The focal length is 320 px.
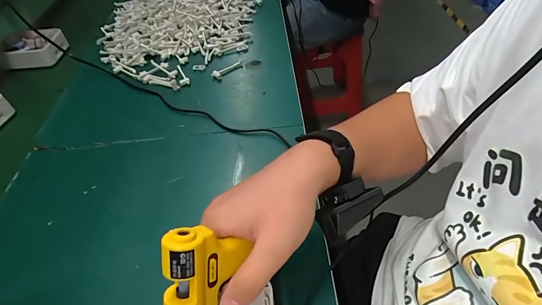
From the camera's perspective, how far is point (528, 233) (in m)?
0.240

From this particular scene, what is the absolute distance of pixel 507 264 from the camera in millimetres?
250

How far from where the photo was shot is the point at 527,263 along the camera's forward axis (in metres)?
0.237

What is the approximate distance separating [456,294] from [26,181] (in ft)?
1.883

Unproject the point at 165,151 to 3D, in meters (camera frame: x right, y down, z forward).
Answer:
(-0.164, -0.002, 0.492)

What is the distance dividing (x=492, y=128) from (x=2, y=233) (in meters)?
0.565

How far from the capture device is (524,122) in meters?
0.246

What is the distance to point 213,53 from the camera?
0.655 m

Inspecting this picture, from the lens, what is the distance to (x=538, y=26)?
0.763ft

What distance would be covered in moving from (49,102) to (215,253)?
0.558 meters

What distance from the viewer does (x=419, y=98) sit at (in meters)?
0.370

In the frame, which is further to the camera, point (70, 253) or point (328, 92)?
point (328, 92)

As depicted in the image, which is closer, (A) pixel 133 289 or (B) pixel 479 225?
(B) pixel 479 225

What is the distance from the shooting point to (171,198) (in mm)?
427

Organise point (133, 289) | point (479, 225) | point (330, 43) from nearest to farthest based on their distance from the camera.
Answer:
point (479, 225) → point (133, 289) → point (330, 43)

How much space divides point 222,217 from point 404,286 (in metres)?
0.242

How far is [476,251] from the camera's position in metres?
0.279

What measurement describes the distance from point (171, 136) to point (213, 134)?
0.069 m

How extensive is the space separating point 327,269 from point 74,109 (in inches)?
19.64

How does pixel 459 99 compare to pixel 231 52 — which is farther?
pixel 231 52

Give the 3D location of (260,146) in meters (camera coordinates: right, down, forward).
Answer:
(-0.016, -0.009, 0.480)

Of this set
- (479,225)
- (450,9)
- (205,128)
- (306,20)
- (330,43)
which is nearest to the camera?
(479,225)

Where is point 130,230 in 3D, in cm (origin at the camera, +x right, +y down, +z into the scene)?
(-17.7, 9.8, 39.8)
